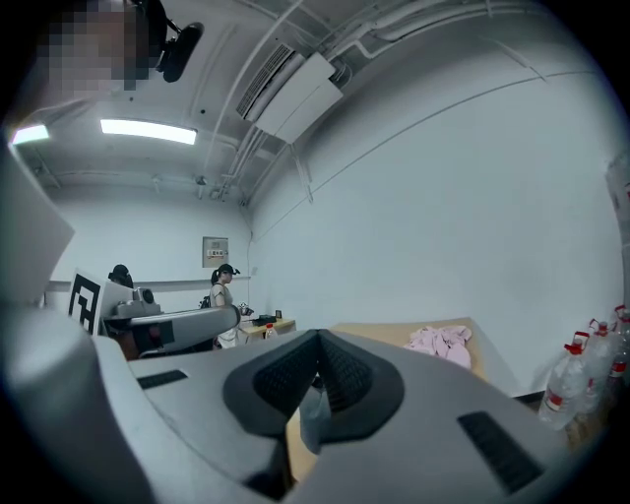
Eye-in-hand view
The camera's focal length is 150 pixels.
Operator: Of the two, the point at (419, 163) and the point at (334, 170), which one is farther back?
Robot: the point at (334, 170)
Operator: is there a pink cloth here
Answer yes or no.
Robot: yes
